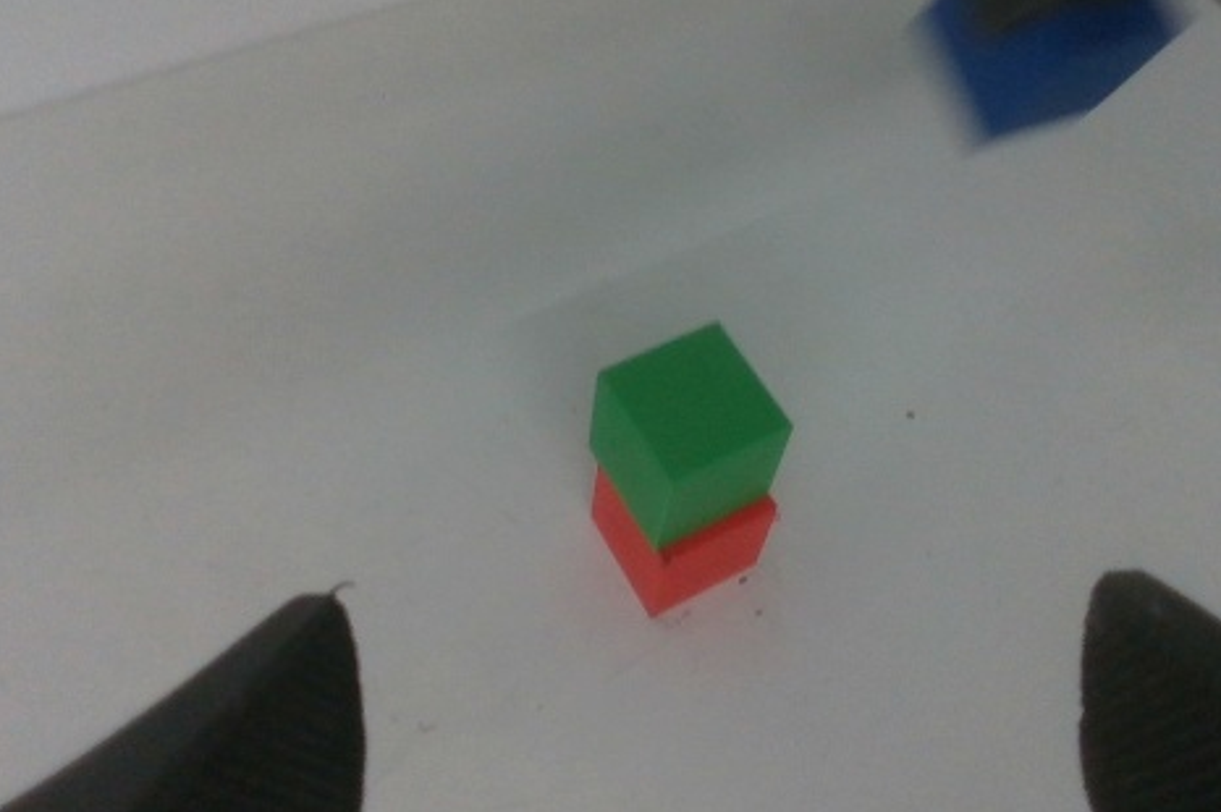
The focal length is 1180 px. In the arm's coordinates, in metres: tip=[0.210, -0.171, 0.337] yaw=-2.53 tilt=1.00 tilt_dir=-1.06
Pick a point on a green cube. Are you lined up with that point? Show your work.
Green cube: pixel (690, 433)
Going straight down, the gripper lands: below the picture
Error right in the picture ≈ 0.030 m
Error up in the picture ≈ 0.162 m
Picture right, in the arm's axes = (cos(yaw), sin(yaw)) = (cos(-2.53), sin(-2.53)) = (-0.819, -0.574)
Picture up, in the arm's axes = (-sin(yaw), cos(yaw)) = (0.574, -0.819)
Move = error right × picture right + error up × picture up = 0.030 × (-0.819, -0.574) + 0.162 × (0.574, -0.819) = (0.068, -0.150) m
Target = tip + move = (0.210, -0.171) + (0.068, -0.150) = (0.278, -0.321) m
Distance to move = √(0.068² + (-0.150)²) = 0.165 m
Lined up (within 0.02 m)? 0.165 ≥ 0.02, so no
